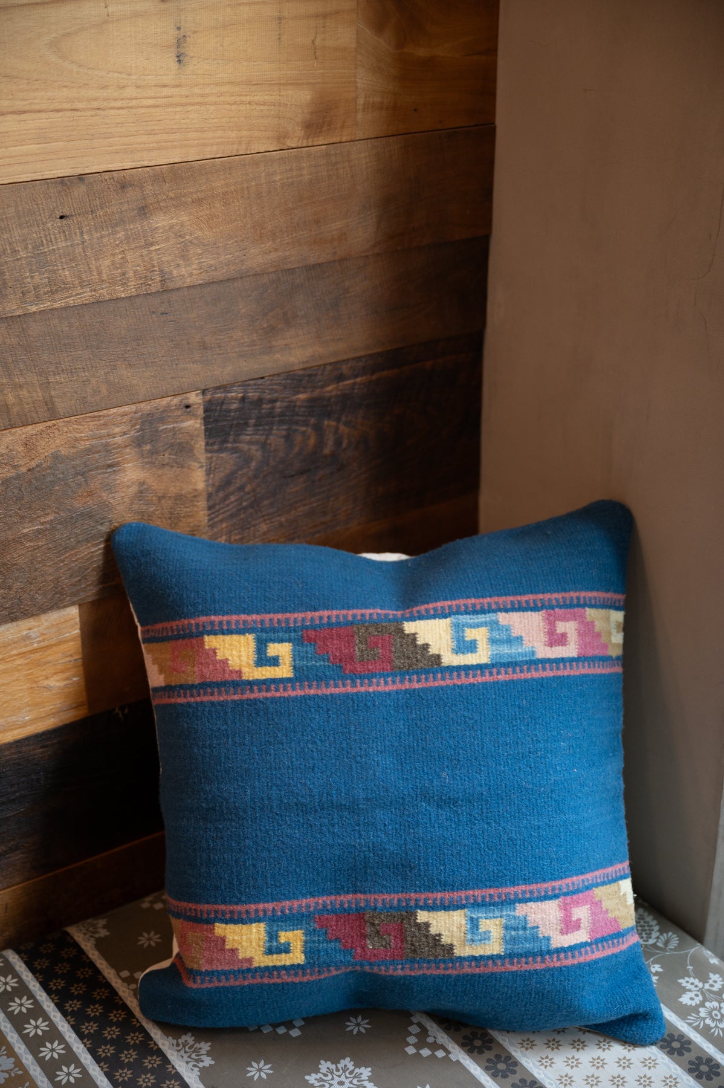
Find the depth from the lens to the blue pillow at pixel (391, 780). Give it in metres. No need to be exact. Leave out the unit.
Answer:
1.3
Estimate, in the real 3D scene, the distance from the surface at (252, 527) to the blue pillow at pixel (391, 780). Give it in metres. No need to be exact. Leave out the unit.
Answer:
0.3
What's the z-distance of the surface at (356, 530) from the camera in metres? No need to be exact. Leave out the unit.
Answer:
1.5
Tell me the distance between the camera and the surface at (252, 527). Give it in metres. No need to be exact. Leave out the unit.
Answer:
1.5
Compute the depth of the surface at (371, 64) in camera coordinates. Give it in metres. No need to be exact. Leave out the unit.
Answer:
1.4
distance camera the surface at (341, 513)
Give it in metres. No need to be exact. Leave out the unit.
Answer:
1.5
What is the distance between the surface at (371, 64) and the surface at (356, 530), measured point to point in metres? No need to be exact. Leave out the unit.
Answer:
0.4
